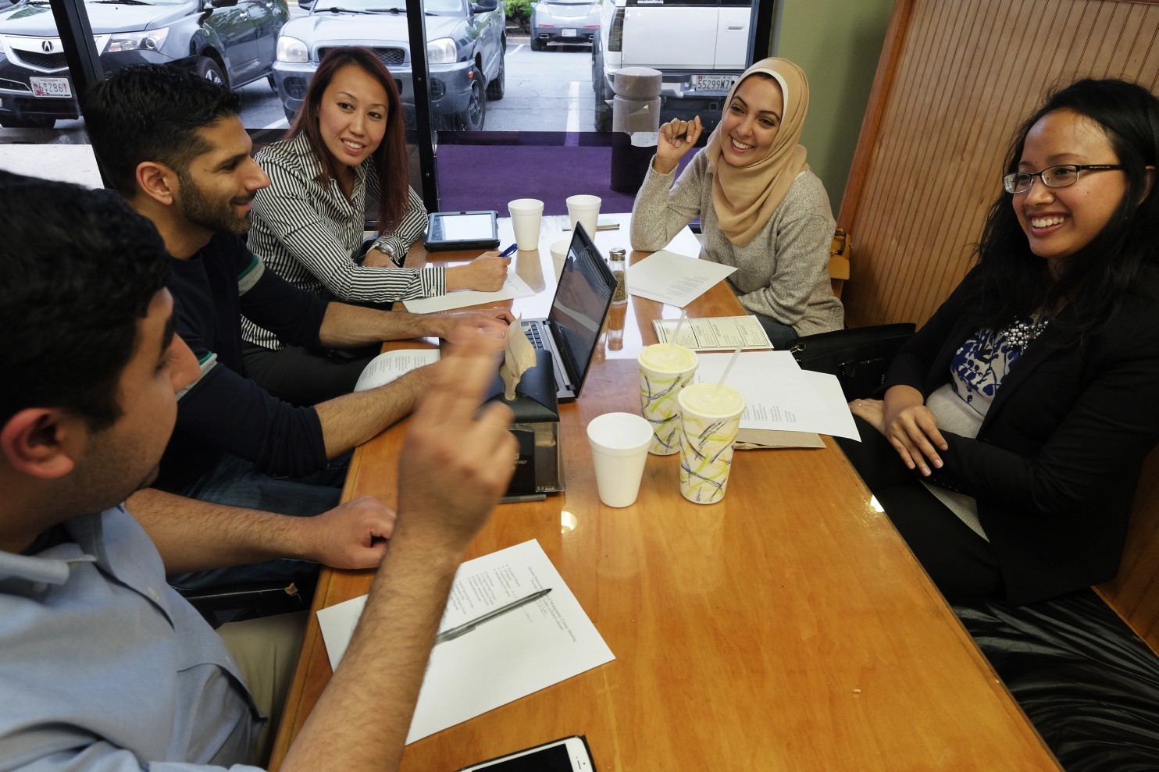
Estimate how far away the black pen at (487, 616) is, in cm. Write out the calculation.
Edges: (435, 641), (551, 590)
Physical size parallel to the image plane ≈ 16.1 cm
Apparent size = √((551 − 435)² + (641 − 590)²) = 127 px
Focal length ≈ 690 px
Depth = focal length × physical size / apparent size = 690 × 16.1 / 127 = 87.5 cm
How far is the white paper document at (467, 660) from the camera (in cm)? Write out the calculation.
Edges: (332, 668), (559, 574)
Physical size parallel to the image plane ≈ 30.6 cm
Apparent size = √((559 − 332)² + (668 − 574)²) = 246 px
Depth = focal length × physical size / apparent size = 690 × 30.6 / 246 = 85.8 cm
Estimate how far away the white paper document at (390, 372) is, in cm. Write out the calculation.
Edges: (354, 388), (440, 350)
Physical size parallel to the image plane ≈ 21.0 cm
Apparent size = √((440 − 354)² + (388 − 350)²) = 94 px
Depth = focal length × physical size / apparent size = 690 × 21.0 / 94 = 154.1 cm
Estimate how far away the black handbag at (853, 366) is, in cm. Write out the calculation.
Edges: (790, 349), (915, 327)
Physical size parallel to the image plane ≈ 35.7 cm
Apparent size = √((915 − 790)² + (349 − 327)²) = 127 px
Depth = focal length × physical size / apparent size = 690 × 35.7 / 127 = 194.0 cm
